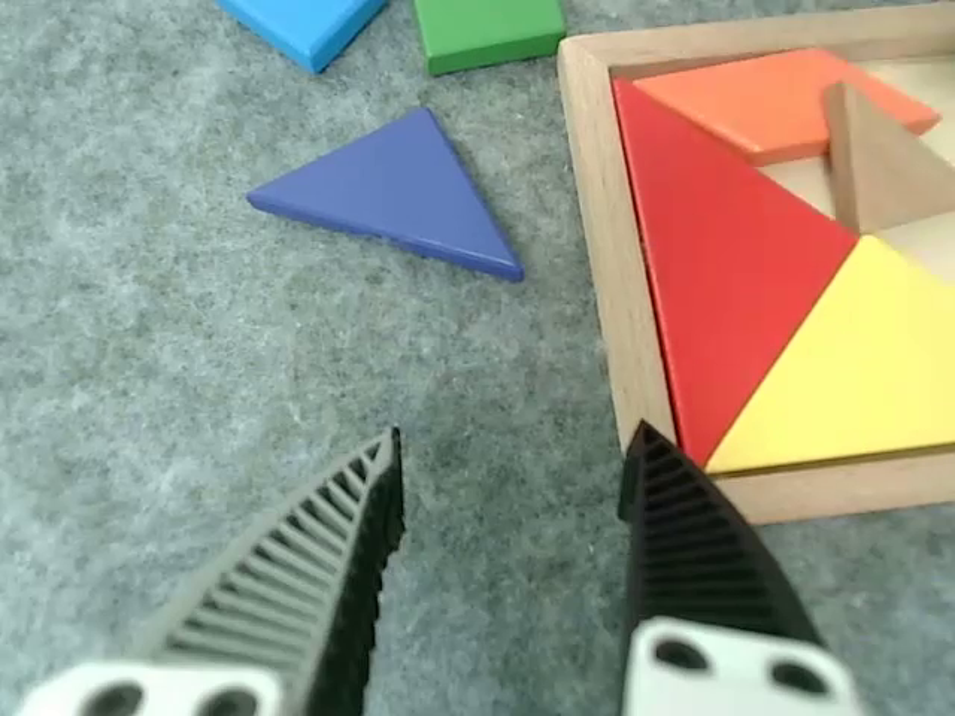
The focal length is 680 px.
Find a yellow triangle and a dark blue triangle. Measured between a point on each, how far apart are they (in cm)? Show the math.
Yellow triangle: pixel (860, 384), depth ≈ 12.9 cm
Dark blue triangle: pixel (396, 185), depth ≈ 12.9 cm
Difference across the image ≈ 9.5 cm
Depth difference = 12.9 - 12.9 = 0.0 cm
Total distance = √(difference across the image² + depth difference²) = √(9.5² + 0.0²) = 9.5 cm
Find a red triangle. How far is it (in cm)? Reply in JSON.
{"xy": [743, 257], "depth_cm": 13.3}
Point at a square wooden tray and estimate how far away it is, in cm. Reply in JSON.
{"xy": [916, 30], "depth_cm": 14.2}
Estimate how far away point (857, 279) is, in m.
0.133
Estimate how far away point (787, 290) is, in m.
0.132
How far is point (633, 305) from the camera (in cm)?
12.9
